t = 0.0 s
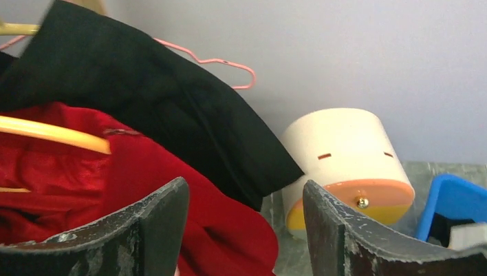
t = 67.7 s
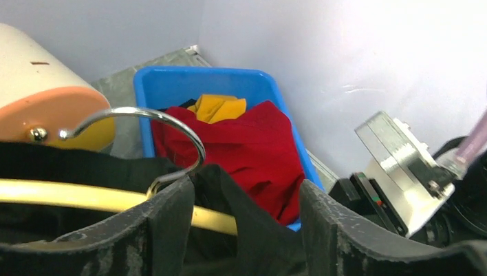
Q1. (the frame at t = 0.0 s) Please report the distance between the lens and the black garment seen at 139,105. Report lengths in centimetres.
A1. 35.5 cm from the camera.

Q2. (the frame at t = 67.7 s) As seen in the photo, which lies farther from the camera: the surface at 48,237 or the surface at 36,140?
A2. The surface at 36,140 is the farther one.

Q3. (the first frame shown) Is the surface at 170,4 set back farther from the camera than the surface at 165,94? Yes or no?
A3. Yes

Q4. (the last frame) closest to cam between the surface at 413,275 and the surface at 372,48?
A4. I'd say the surface at 413,275.

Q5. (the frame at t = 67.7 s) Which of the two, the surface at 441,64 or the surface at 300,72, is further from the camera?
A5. The farther one is the surface at 300,72.

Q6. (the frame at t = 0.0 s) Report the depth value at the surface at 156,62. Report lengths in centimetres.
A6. Maybe 33.0 cm.

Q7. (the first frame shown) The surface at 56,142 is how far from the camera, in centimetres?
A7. Around 26.0 cm.

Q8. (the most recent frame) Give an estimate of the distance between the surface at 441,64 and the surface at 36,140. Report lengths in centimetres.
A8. The distance is about 63.1 cm.

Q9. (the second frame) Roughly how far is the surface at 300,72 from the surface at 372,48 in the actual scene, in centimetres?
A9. Best guess: 18.3 cm.

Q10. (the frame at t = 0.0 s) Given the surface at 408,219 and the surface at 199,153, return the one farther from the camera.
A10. I think the surface at 408,219.

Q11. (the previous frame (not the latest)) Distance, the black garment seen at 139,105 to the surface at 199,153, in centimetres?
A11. Looks like 10.5 cm.

